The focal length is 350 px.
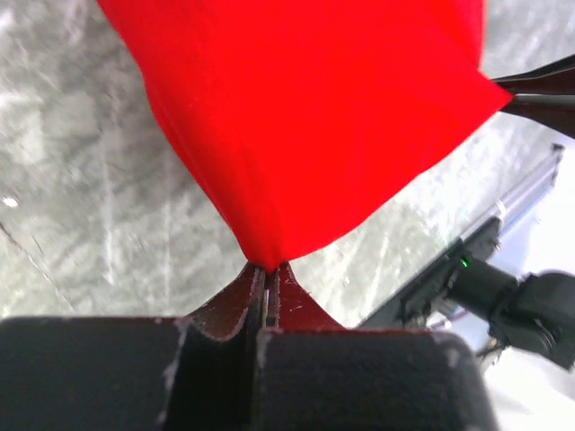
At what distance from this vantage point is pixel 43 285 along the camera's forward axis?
0.16 m

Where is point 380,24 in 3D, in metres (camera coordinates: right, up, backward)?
(0.052, 0.106, -0.192)

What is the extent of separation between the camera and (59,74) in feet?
0.44

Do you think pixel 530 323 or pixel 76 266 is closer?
pixel 76 266

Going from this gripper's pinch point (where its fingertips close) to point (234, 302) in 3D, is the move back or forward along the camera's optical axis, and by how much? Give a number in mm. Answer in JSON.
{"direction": "back", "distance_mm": 60}

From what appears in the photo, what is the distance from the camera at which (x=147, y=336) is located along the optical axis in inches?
1.29

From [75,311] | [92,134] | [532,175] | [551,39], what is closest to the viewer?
[92,134]

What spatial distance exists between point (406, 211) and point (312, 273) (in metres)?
0.12

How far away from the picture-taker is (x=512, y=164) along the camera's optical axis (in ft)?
1.46

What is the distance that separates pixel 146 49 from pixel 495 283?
41.2cm

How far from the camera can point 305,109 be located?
18.1cm

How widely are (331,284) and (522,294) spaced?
22.1cm

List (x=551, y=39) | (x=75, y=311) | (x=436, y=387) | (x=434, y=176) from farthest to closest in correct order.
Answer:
(x=551, y=39)
(x=434, y=176)
(x=75, y=311)
(x=436, y=387)

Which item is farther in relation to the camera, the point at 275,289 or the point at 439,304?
the point at 439,304

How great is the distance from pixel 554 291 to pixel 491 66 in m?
0.23

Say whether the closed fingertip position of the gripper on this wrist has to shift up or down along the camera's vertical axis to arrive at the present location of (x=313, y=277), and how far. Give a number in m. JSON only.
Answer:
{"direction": "down", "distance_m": 0.029}

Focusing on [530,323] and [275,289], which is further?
[530,323]

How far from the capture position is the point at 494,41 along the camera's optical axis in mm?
309

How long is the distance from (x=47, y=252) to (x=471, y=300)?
16.39 inches

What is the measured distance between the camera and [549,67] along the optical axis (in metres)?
0.22

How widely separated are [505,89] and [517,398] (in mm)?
926

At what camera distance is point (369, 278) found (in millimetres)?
336

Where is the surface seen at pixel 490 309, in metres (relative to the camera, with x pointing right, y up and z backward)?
(0.227, -0.102, -0.388)

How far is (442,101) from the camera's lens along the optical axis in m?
0.21

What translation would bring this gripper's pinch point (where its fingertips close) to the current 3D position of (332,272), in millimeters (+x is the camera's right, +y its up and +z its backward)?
(45, -28, -145)

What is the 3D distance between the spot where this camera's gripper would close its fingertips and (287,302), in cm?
5.9

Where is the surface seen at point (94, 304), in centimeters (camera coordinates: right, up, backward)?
(-9.8, -4.4, -17.8)
